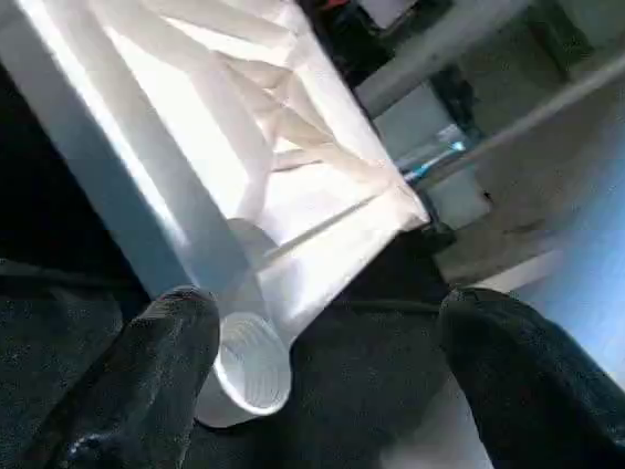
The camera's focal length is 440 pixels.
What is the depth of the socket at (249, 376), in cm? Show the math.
Actual span ≈ 5.8 cm
Edges: (234, 423), (267, 322)
Span in the image = √((267 - 234)² + (423 - 322)²) = 106 px
Depth = focal length × actual span / span in the image = 440 × 5.8 / 106 = 24.1 cm
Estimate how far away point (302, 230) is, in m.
0.360
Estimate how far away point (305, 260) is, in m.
0.339
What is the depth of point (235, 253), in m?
0.259
